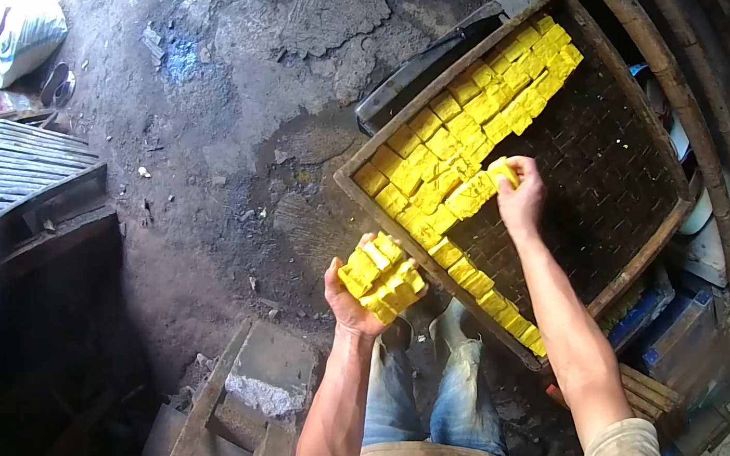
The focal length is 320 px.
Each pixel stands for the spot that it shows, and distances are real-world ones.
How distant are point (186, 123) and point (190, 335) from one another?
804 millimetres

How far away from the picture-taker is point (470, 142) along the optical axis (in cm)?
49.2

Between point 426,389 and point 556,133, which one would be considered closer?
point 556,133

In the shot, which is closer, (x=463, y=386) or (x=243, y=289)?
(x=463, y=386)

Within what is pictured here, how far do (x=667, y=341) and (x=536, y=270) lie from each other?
99.7 centimetres

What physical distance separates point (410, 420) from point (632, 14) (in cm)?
90.6

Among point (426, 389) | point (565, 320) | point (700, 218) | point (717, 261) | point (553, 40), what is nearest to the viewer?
point (565, 320)

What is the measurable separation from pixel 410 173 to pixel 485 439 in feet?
1.709

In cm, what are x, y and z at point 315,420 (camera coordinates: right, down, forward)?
(-7.5, 24.7, 36.1)

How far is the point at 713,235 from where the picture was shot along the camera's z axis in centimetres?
57.5

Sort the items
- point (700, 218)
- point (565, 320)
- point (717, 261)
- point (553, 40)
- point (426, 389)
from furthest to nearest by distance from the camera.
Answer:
point (426, 389), point (700, 218), point (717, 261), point (553, 40), point (565, 320)

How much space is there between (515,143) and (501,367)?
1112mm

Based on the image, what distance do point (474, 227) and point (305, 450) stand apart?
44.9cm

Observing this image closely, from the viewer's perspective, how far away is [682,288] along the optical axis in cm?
85.2

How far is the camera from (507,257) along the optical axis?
54.7 cm

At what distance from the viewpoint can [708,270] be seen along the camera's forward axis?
545 mm

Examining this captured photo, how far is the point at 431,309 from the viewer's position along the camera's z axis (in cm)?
111.8

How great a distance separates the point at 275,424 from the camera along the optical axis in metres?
0.783

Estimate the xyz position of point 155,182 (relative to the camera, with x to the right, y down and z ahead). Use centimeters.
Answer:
(-79.9, -16.0, 100.8)

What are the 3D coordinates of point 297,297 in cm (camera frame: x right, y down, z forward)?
(-25.3, 25.2, 114.6)

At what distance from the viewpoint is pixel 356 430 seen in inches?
14.30

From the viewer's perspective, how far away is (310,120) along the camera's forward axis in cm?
98.8
